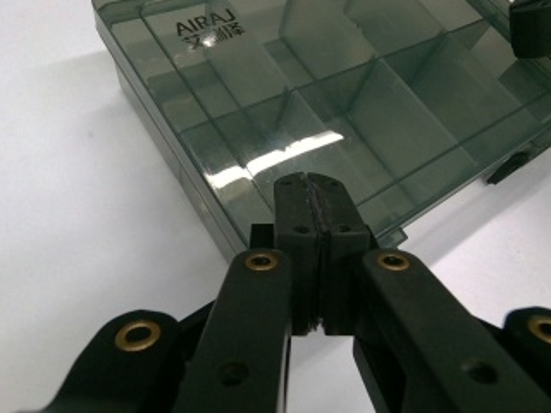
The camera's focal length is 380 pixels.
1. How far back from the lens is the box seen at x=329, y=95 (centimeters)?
Roughly 16.6cm from the viewpoint.
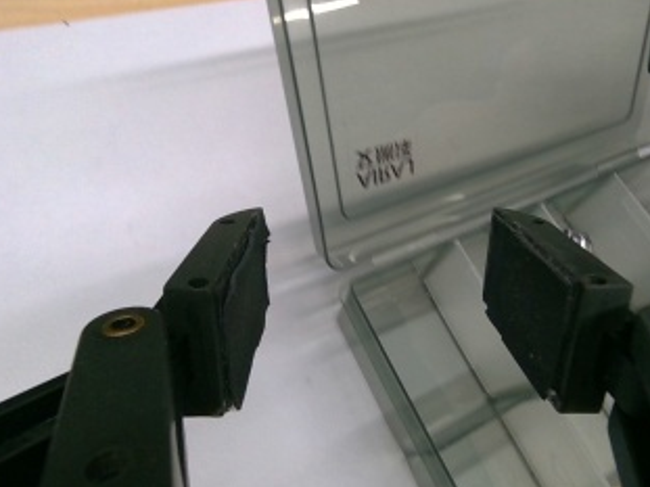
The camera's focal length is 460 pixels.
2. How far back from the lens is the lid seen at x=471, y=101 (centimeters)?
Roughly 18.3cm from the viewpoint.
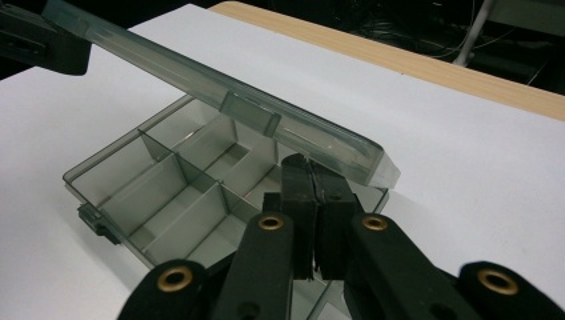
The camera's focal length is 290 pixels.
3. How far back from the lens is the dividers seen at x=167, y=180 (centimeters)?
Roughly 22.6cm from the viewpoint.
